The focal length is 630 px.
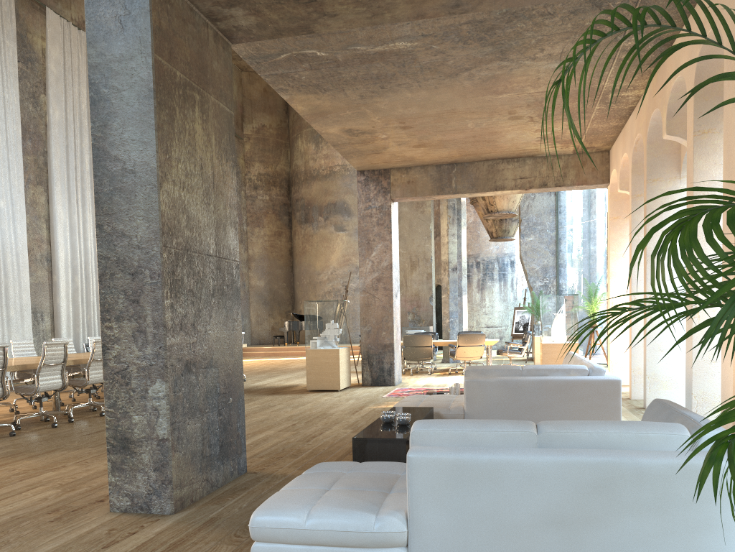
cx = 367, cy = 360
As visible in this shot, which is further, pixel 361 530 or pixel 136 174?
pixel 136 174

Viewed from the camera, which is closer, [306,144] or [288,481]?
[288,481]

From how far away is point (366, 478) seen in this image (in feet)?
10.3

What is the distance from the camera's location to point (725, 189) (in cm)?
161

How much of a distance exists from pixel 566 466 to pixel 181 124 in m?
3.16

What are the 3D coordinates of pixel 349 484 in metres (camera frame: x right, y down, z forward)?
(-0.09, 0.59, 3.04)

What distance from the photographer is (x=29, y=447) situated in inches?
246

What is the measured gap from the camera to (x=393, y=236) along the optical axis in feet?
37.3

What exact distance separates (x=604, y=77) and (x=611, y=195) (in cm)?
354

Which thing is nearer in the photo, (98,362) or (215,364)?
(215,364)

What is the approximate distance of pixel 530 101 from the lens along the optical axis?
7885mm

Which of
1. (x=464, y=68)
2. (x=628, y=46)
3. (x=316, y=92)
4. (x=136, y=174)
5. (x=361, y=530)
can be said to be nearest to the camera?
(x=361, y=530)

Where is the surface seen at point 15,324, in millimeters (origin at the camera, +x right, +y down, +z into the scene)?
(-7647, -800, 13701)

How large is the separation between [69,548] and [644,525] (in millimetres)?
2802

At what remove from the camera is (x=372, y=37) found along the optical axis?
19.7ft

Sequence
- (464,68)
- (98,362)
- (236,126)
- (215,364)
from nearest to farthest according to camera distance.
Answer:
1. (215,364)
2. (464,68)
3. (98,362)
4. (236,126)

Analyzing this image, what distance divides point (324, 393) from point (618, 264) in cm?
532

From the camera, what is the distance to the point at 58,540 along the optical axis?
344 cm

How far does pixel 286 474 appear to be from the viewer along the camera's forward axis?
4.83 metres

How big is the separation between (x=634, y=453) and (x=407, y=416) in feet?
8.24

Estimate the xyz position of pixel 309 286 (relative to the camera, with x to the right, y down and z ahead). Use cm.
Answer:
(-237, -308, 2591)

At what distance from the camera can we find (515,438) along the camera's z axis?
2.56 meters

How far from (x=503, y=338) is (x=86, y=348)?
15038 millimetres
